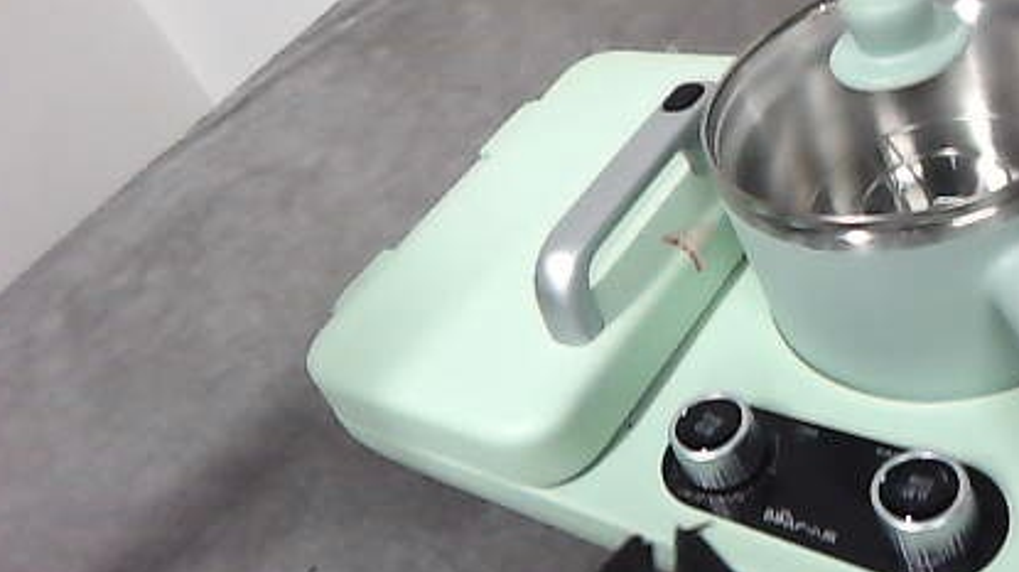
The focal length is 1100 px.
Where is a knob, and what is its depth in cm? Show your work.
Location: (718, 438)
Edges: (697, 400), (739, 484)
Apparent span = √((739 - 697)² + (484 - 400)²) = 94 px
True span ≈ 3.6 cm
Distance from the camera = focal length × true span / apparent span = 1100 × 3.6 / 94 = 42.1 cm
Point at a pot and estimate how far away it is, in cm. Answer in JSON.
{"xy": [924, 148], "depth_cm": 41.6}
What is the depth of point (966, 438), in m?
0.397
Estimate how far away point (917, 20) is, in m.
0.377
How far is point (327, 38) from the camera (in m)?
1.008
